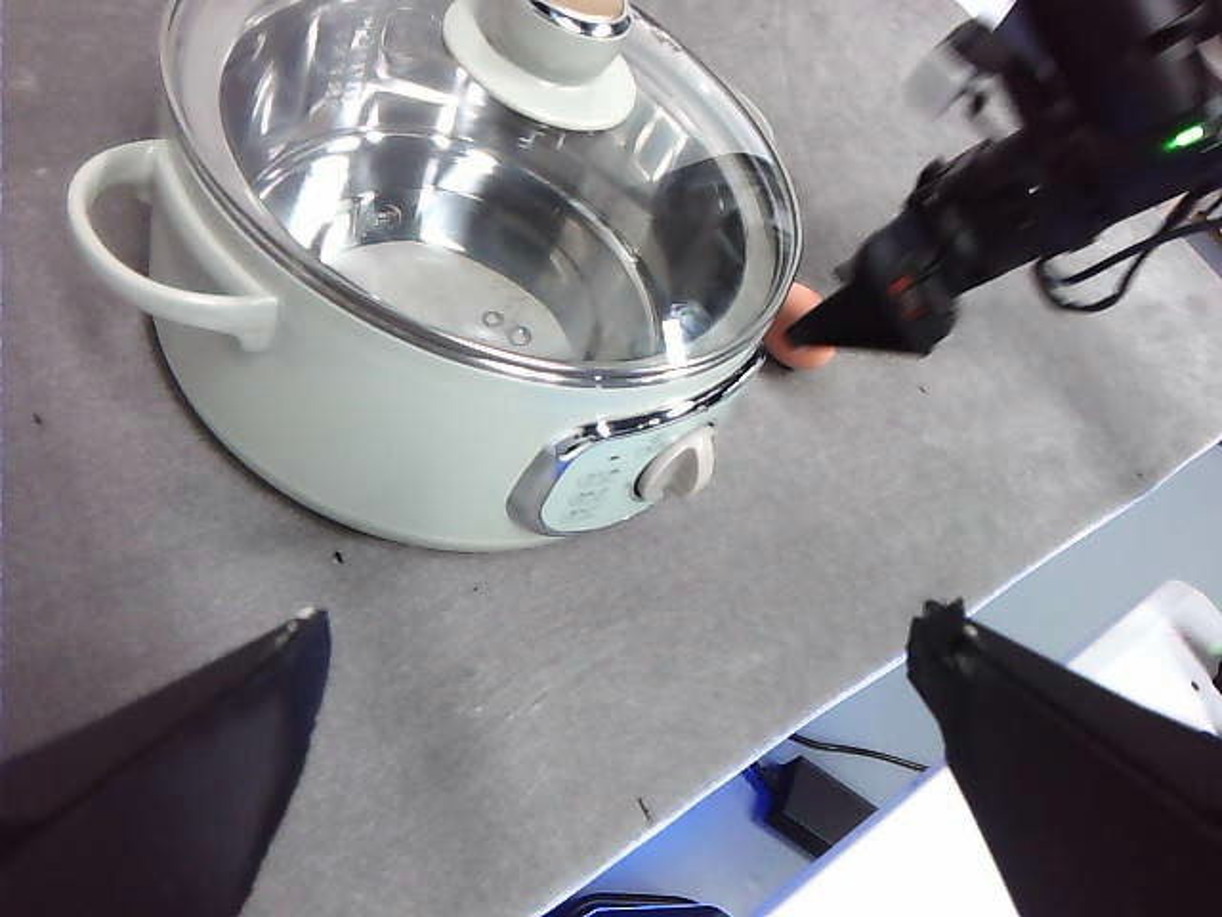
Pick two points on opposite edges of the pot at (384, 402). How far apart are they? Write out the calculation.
Actual size ≈ 24.2 cm
Edges: (96, 276), (799, 276)
Apparent size = 799 − 96 = 703 px
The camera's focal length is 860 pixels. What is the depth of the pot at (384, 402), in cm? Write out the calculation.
Depth = focal length × actual size ÷ apparent size = 860 × 24.2 ÷ 703 = 29.6 cm
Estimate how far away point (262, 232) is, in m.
0.250
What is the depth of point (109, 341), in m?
0.363
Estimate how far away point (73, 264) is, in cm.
37.5
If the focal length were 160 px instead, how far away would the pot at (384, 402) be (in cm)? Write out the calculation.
Depth = focal length × actual size ÷ apparent size = 160 × 24.2 ÷ 703 = 5.5 cm
